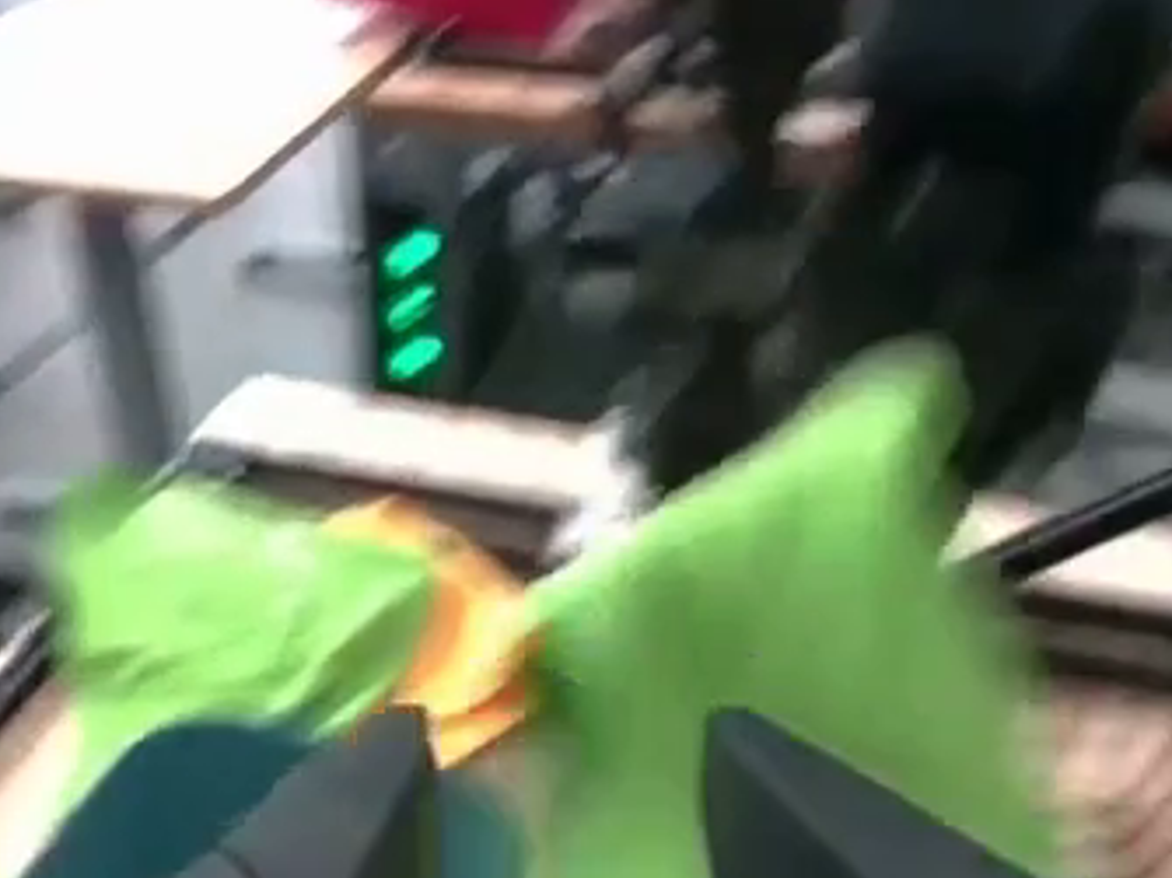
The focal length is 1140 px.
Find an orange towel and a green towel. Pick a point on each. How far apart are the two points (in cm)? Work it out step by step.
Orange towel: at (463, 683), depth ~ 69.9 cm
Green towel: at (239, 617), depth ~ 71.8 cm
Difference in the image plane ~ 14.7 cm
Depth difference = 71.8 - 69.9 = 1.9 cm
Straight-line distance = sqrt(difference in the image plane**2 + depth difference**2) = sqrt(14.7**2 + 1.9**2) = 14.8 cm
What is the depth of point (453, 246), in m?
2.275
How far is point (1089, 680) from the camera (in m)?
0.728
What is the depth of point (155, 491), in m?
0.812
